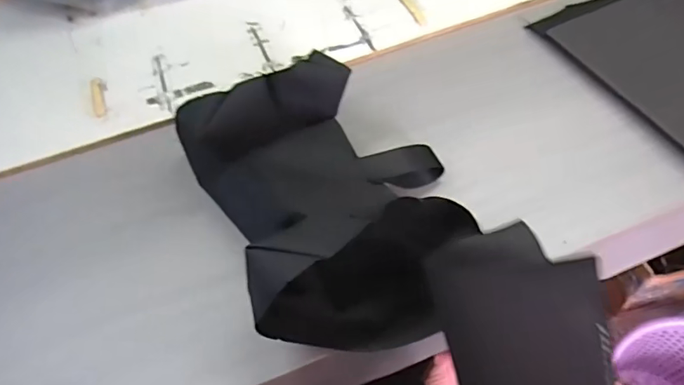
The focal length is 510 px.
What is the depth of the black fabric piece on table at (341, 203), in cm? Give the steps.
Edges: (285, 67), (398, 347)
Actual size ≈ 23.4 cm
Size in the image = sqrt((398 - 285)^2 + (347 - 67)^2) = 302 px
Distance from the camera = focal length * actual size / size in the image = 510 * 23.4 / 302 = 39.5 cm
